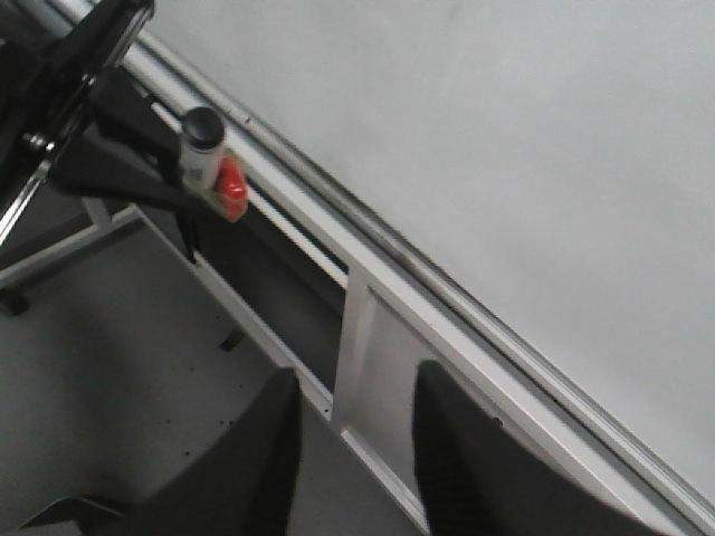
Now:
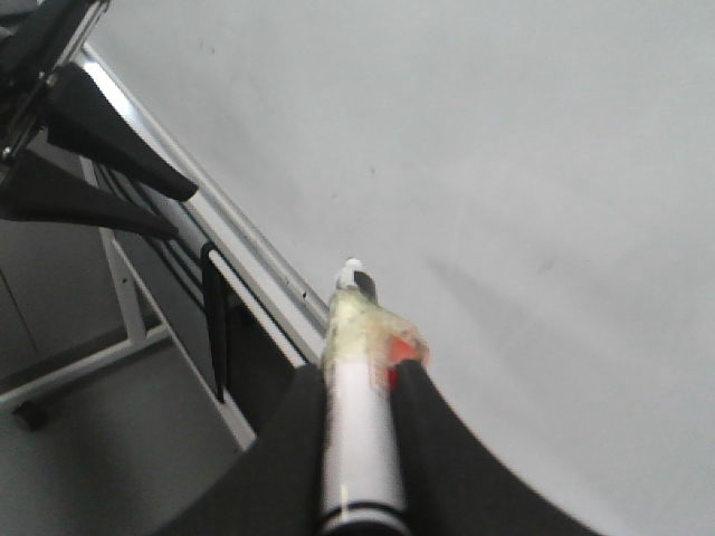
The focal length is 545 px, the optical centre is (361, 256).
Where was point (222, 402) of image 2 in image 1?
[195, 262]
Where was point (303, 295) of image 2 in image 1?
[246, 121]
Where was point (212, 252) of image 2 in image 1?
[154, 104]
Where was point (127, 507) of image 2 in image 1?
[121, 377]
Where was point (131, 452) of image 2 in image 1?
[116, 329]
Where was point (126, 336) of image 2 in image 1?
[92, 222]
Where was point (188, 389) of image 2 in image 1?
[163, 268]
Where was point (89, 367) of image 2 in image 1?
[61, 254]
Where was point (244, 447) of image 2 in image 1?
[220, 302]
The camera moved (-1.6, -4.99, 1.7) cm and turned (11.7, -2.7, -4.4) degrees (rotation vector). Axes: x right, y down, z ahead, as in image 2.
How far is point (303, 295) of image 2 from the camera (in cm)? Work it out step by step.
Same point in image 1: (246, 121)
Lens distortion: small
Without the rotation = (246, 121) rotated by (-11.7, 2.7, 4.4) degrees = (282, 228)
Disparity in y = 228 - 295 = -67 px
Pixels from centre = 228 - 256 = -28 px
Depth = (focal length × move down - pixels from centre × move ahead) / disparity = (545 × (-4.99) - (-28) × 1.7) / (-67) = (-2719.55 - (-47.6)) / (-67) = -2671.95 / (-67) = 39.9 cm
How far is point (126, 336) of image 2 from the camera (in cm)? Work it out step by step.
Same point in image 1: (92, 222)
Lens distortion: small
Without the rotation = (92, 222) rotated by (-11.7, 2.7, 4.4) degrees = (121, 314)
Disparity in y = 314 - 336 = -22 px
Pixels from centre = 314 - 256 = 58 px
Depth = (focal length × move down - pixels from centre × move ahead) / disparity = (545 × (-4.99) - 58 × 1.7) / (-22) = (-2719.55 - 98.6) / (-22) = -2818.15 / (-22) = 128.1 cm
